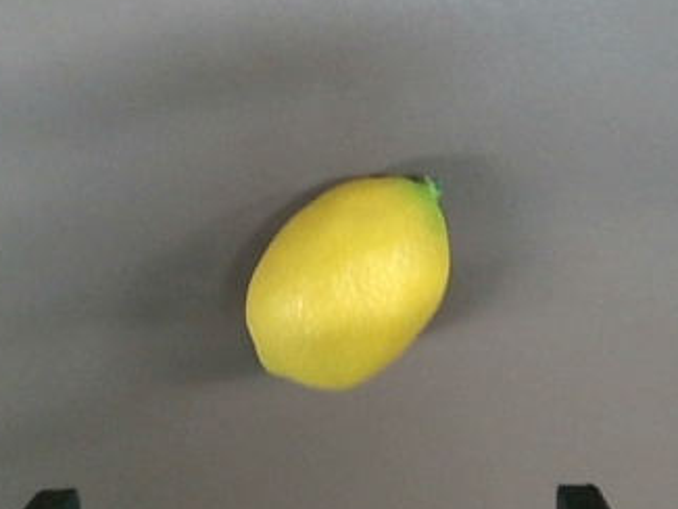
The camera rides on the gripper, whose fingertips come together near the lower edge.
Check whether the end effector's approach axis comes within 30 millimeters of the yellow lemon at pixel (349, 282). yes
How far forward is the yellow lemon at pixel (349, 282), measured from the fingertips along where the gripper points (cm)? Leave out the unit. 11.8
